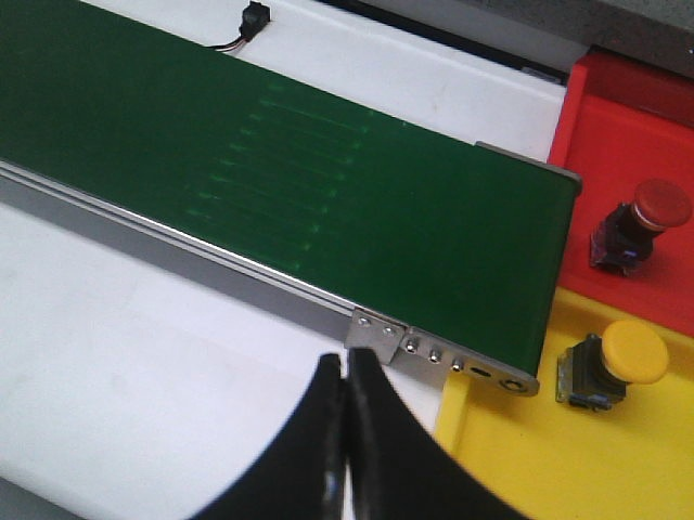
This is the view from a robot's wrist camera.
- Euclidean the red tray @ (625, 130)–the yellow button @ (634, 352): 11 in
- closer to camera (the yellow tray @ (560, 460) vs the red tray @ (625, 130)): The yellow tray
